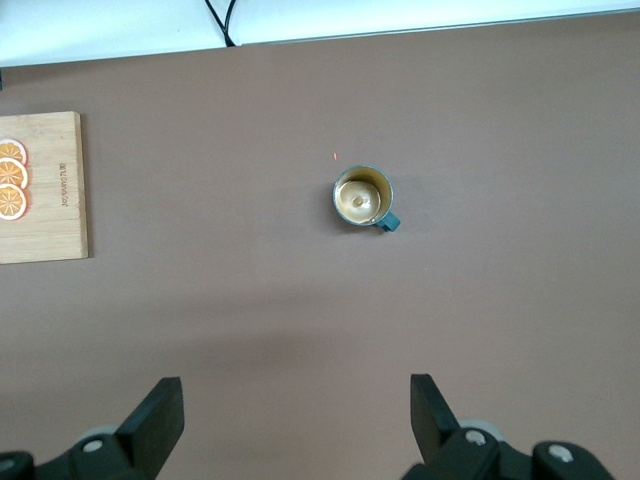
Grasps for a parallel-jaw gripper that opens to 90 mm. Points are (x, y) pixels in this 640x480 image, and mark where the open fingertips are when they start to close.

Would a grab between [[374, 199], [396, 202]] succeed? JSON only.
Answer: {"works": true}

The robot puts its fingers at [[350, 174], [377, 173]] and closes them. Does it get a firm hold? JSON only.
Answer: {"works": false, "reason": "too_narrow"}

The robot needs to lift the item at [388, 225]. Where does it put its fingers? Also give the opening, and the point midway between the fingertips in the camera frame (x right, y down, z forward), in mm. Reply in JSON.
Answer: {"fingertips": [[359, 186], [405, 195]], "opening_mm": 71, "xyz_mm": [92, -78, 593]}

